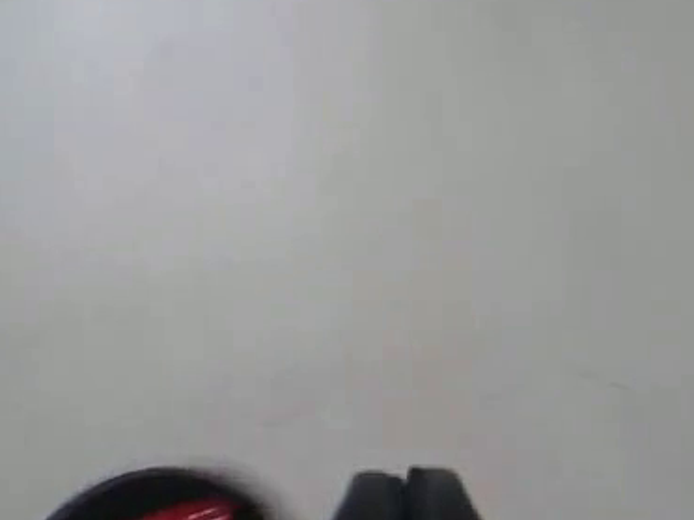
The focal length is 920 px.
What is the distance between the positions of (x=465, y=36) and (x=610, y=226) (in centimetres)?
8.8

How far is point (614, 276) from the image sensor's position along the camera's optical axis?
0.316 m

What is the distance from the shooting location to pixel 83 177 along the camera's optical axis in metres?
0.317

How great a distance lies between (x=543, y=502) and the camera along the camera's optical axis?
0.294 meters

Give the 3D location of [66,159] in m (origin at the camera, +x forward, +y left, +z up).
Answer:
(0.319, 0.094, 0.034)

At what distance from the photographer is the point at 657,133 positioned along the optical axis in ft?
1.089

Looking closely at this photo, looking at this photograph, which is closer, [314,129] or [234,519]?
[234,519]

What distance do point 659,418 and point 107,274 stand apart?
190mm

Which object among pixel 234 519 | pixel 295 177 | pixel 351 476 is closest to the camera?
pixel 234 519

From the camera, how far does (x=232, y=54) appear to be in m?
0.332

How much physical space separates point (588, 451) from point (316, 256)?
112mm

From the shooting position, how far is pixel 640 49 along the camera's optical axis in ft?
1.120

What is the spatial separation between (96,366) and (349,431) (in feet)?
0.274

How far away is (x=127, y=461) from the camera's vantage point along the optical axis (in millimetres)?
292

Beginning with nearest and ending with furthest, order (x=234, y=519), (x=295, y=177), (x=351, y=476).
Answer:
(x=234, y=519) → (x=351, y=476) → (x=295, y=177)

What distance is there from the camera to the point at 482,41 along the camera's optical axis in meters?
0.339

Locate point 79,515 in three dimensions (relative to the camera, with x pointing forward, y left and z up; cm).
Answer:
(22.1, 6.3, -6.0)

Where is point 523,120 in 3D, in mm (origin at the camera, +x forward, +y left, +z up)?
(331, -64, 51)

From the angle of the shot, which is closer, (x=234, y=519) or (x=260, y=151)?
(x=234, y=519)

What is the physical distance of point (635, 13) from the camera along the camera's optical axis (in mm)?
345

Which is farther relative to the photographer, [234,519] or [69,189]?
[69,189]

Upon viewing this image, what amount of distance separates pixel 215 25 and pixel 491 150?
0.108 meters

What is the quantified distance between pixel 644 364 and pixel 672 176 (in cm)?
7.1
